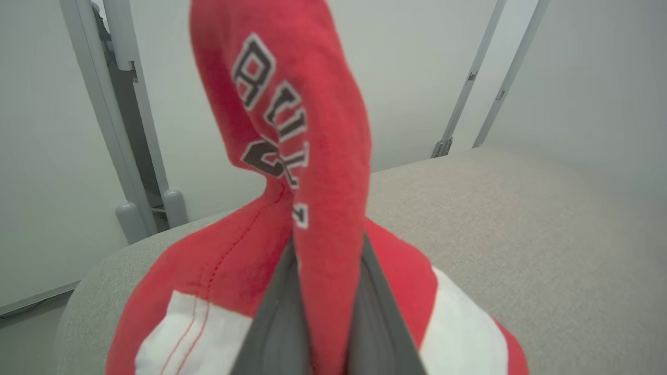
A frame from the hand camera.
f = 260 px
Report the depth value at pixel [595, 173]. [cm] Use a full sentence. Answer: The estimated depth of pixel [595, 173] from the camera is 66.8 cm.
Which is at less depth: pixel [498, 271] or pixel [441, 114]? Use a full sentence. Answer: In the depth comparison of pixel [498, 271] and pixel [441, 114], the closer one is pixel [498, 271].
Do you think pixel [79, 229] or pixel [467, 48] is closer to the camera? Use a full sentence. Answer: Between pixel [467, 48] and pixel [79, 229], the nearer to the camera turns out to be pixel [79, 229].
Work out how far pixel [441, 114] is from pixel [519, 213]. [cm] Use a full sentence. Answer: The actual distance between pixel [441, 114] and pixel [519, 213] is close to 66.3 cm.
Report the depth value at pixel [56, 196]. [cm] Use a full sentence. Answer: In this image, the depth of pixel [56, 196] is roughly 41.8 cm.
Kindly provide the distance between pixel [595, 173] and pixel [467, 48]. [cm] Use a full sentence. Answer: Taking depth into account, pixel [595, 173] and pixel [467, 48] are 53.4 cm apart.
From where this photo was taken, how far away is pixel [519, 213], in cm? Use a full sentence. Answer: Judging by eye, pixel [519, 213] is 41.4 cm from the camera.
